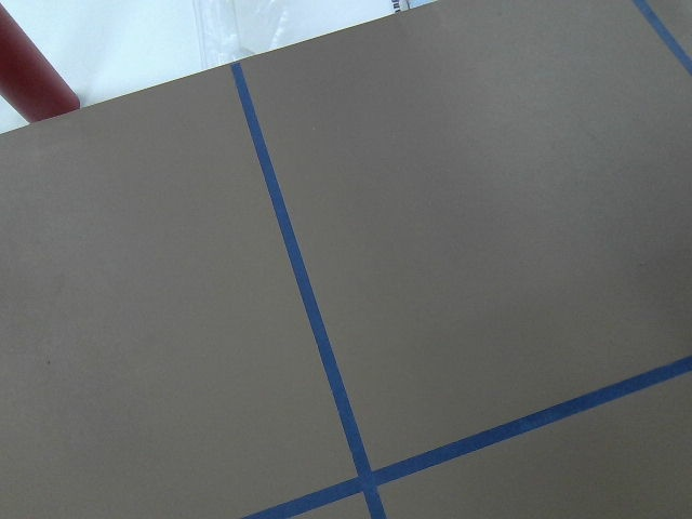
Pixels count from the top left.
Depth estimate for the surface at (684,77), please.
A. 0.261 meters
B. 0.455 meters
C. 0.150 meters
B
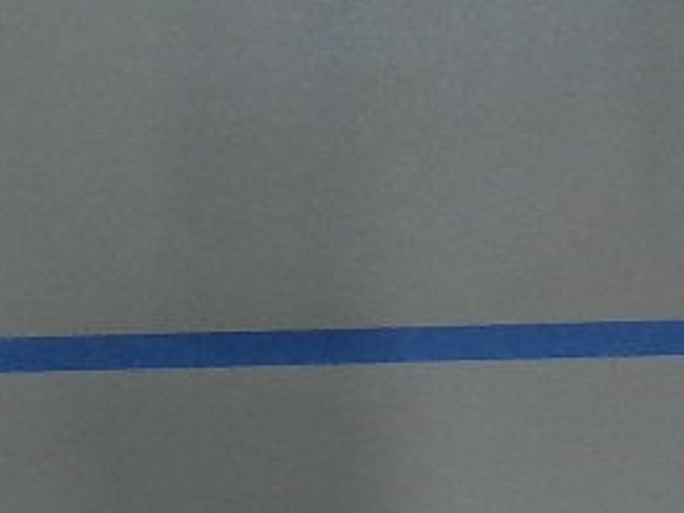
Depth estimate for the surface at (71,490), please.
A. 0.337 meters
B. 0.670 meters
A
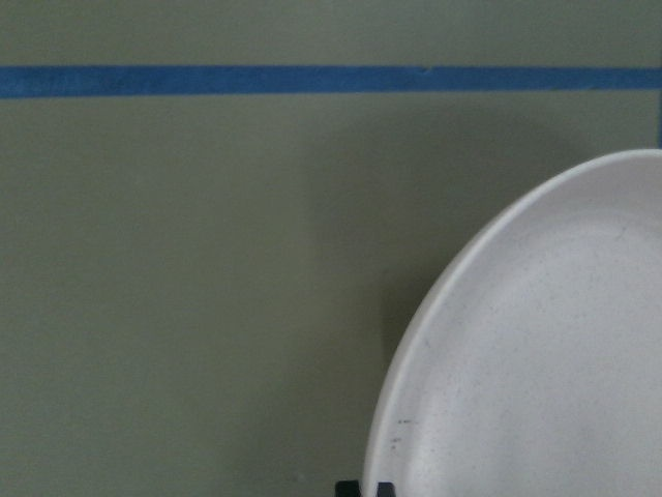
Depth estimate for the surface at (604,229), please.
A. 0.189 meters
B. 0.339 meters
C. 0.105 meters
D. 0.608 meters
A
